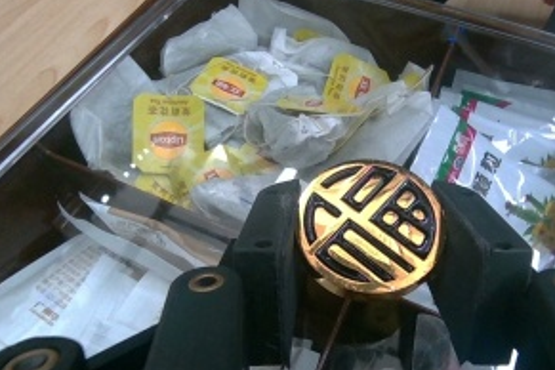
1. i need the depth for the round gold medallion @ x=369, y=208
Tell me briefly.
Depth: 9.1 cm.
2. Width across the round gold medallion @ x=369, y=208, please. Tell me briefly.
3.0 cm or so.
